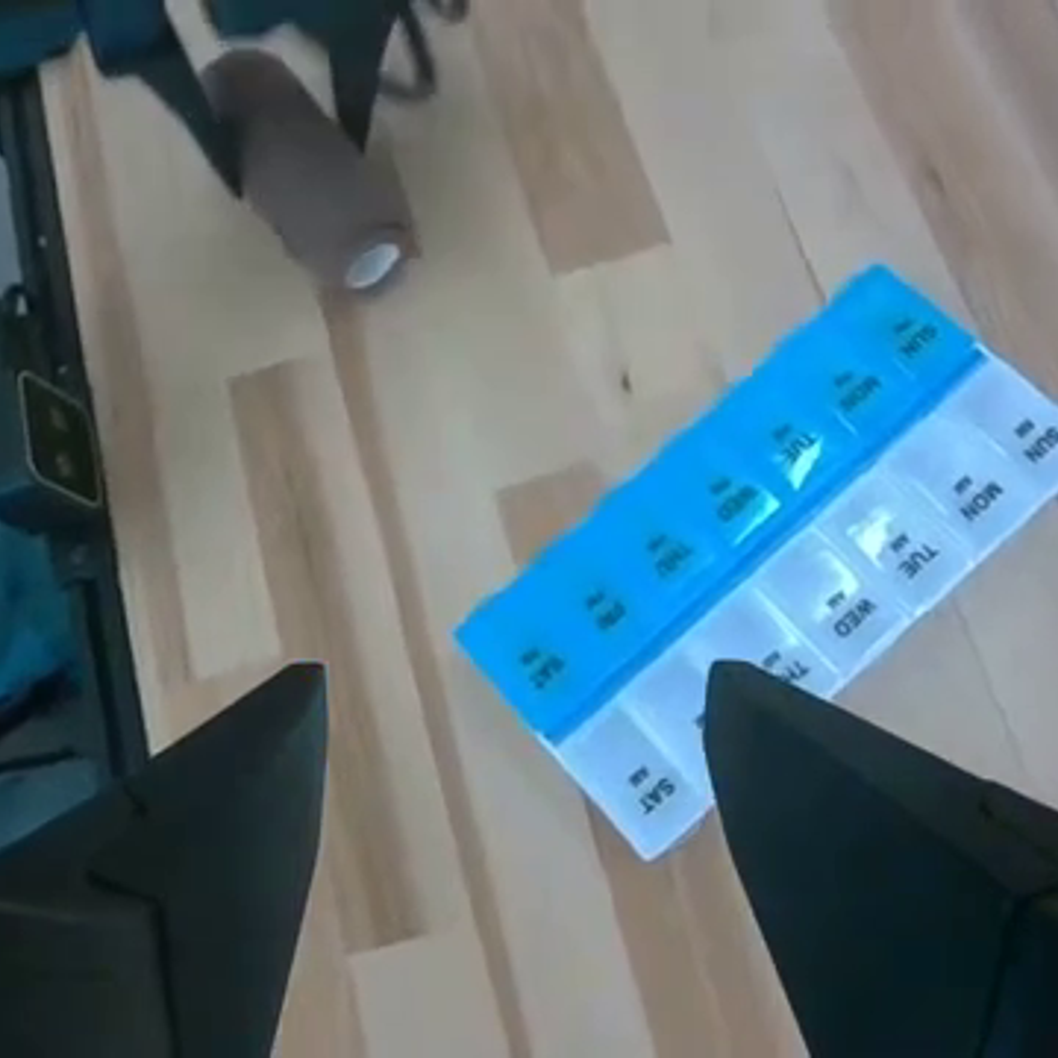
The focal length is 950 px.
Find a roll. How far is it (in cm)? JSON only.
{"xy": [315, 192], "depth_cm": 35.2}
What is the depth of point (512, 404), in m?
0.352
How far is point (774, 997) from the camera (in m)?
0.290
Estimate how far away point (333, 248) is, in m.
0.355
